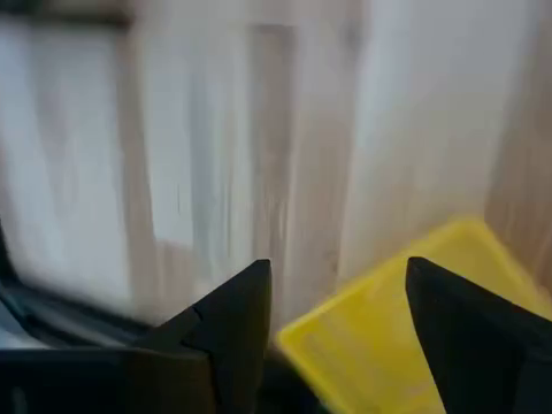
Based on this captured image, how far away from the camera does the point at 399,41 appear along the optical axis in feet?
0.711

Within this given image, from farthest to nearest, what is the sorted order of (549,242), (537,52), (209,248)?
(209,248) > (549,242) > (537,52)

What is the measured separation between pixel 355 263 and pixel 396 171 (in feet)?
0.251

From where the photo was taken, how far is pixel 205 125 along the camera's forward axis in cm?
29.3

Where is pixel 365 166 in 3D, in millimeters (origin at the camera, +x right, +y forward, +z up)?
(61, 250, 28)

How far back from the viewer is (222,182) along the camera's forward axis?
303 millimetres

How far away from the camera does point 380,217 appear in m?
0.256

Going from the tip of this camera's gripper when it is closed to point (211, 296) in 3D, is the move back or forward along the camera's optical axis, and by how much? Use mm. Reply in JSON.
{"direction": "back", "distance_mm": 26}

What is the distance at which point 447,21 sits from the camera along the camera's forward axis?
0.666 feet

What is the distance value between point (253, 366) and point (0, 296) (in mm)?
516

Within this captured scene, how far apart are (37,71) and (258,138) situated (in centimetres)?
22.5

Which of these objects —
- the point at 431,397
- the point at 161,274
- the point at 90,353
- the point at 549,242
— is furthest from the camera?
the point at 161,274

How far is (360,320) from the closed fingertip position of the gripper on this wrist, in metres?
0.187

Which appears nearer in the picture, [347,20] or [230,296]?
[230,296]

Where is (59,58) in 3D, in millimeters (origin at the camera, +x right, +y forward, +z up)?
(-186, 333, 128)

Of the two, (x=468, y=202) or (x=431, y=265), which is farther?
(x=468, y=202)

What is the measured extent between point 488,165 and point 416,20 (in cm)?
9.6

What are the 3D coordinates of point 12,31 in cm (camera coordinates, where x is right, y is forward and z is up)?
(-23.2, 34.6, 15.5)

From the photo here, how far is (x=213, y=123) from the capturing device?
289 millimetres

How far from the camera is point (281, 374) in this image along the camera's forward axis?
0.334 m

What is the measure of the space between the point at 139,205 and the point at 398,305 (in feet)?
0.792

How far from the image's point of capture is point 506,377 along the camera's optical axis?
0.059 meters

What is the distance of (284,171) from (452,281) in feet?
0.655

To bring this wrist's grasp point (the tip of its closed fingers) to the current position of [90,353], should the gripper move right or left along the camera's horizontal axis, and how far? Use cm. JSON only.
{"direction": "left", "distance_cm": 3.6}

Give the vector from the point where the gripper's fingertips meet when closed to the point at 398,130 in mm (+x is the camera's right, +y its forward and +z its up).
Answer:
(60, 125, 69)

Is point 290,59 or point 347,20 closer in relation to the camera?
point 347,20

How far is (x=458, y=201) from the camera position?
0.758ft
